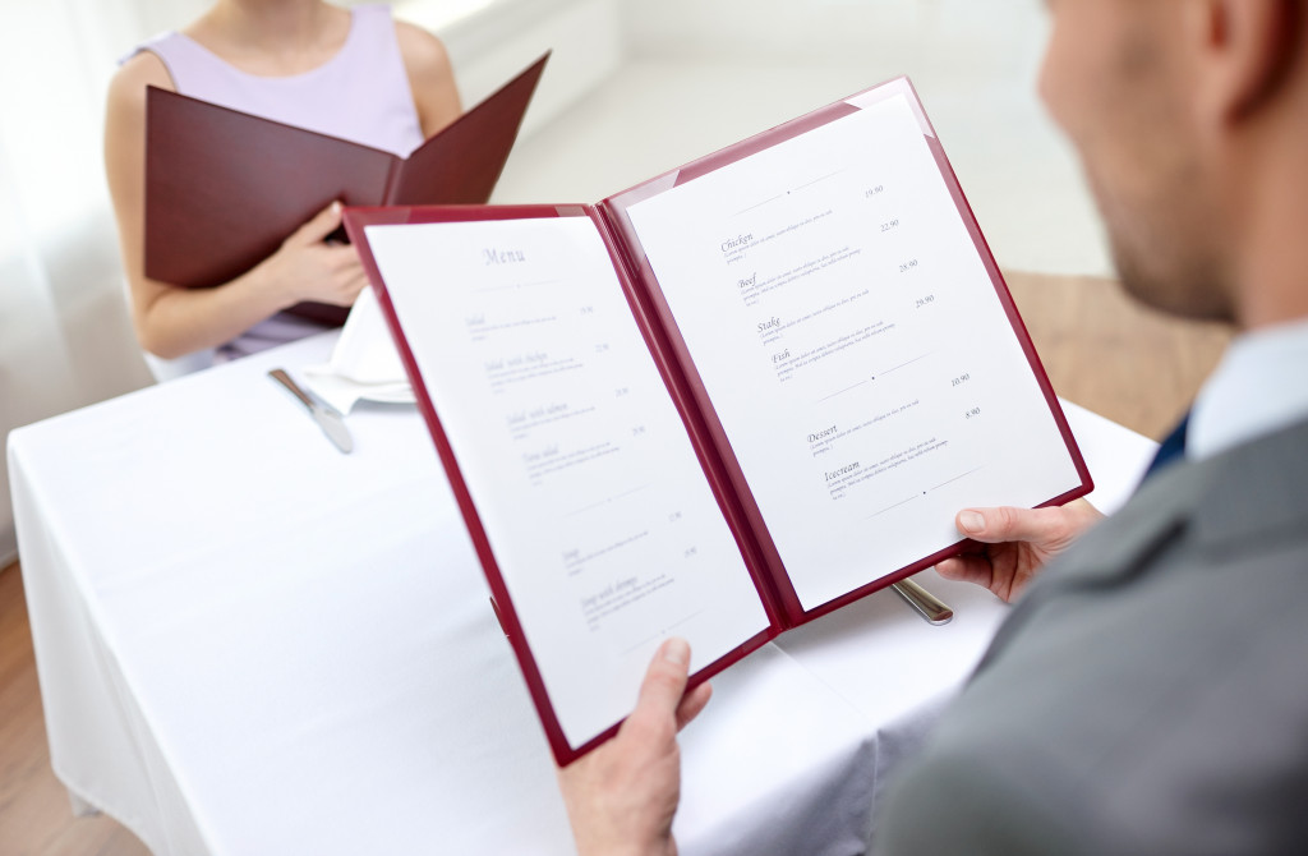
Depth estimate for the white menu page at (566, 452), please.
34.6 inches
Let me know how far beyond the spot at pixel (1302, 247) the spot at pixel (212, 587) sits along the viewing direction.
15.3 inches
i need the depth for the spot at pixel (850, 481)
37.8 inches
How far into the scene is the spot at pixel (373, 588), counting from the camera?
41.3 inches
